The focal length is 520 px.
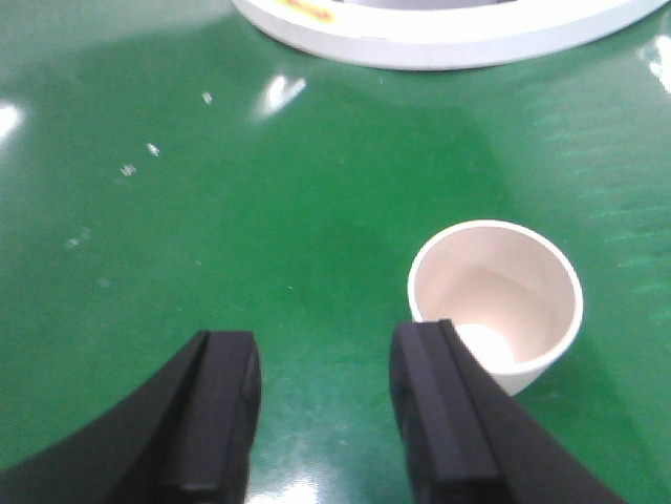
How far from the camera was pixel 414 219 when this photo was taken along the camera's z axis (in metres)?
0.397

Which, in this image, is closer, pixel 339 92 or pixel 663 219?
pixel 663 219

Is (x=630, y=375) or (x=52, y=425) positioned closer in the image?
(x=630, y=375)

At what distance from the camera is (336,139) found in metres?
0.454

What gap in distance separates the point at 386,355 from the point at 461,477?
0.275 metres

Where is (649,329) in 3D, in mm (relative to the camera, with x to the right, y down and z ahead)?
(205, 63, 326)

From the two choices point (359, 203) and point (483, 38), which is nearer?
point (359, 203)

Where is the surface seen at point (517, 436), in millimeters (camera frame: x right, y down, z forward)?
(29, 30, 76)

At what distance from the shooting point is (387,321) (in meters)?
0.354

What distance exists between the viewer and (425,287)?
28.5cm

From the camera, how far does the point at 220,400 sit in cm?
8.9

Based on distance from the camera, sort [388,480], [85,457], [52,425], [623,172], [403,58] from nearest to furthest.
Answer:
1. [85,457]
2. [388,480]
3. [52,425]
4. [623,172]
5. [403,58]

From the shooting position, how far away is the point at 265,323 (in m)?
0.366

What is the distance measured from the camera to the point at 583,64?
18.05 inches

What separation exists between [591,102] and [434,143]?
0.440 ft

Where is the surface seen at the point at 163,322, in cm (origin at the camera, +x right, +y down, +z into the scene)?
(-11.7, 6.9, 37.9)

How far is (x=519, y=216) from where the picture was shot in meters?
0.384

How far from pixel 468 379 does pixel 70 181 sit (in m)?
0.465

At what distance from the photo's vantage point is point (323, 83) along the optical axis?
19.59 inches

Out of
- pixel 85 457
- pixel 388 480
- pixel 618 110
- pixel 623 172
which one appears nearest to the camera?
pixel 85 457

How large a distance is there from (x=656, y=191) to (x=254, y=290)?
30.2 cm

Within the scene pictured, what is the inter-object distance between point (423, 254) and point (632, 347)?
163mm

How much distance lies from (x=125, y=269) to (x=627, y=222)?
0.376m
